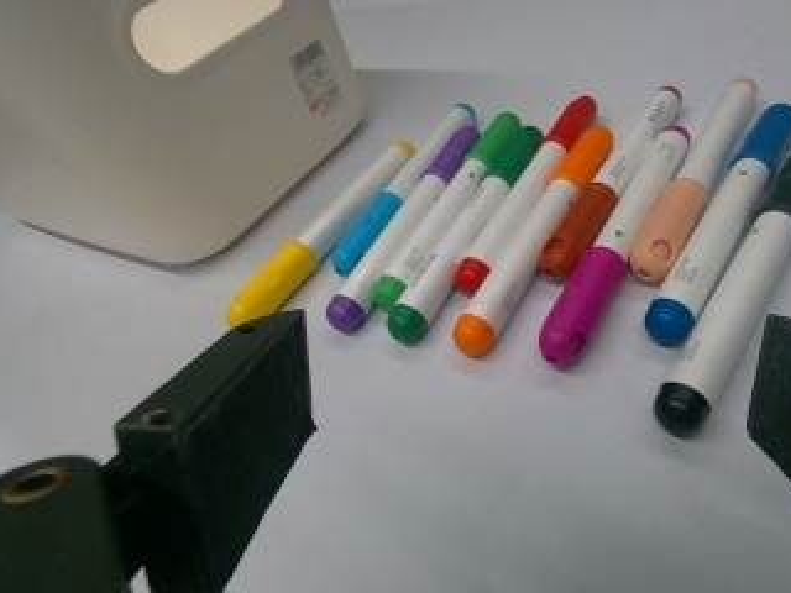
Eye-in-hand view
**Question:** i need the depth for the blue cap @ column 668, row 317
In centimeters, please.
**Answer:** approx. 17.4 cm

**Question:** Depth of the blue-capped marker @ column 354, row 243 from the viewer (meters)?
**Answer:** approx. 0.240 m

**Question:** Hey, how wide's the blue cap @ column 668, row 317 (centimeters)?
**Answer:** approx. 1.5 cm

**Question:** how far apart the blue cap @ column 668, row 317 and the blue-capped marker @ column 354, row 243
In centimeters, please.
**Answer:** approx. 13.8 cm

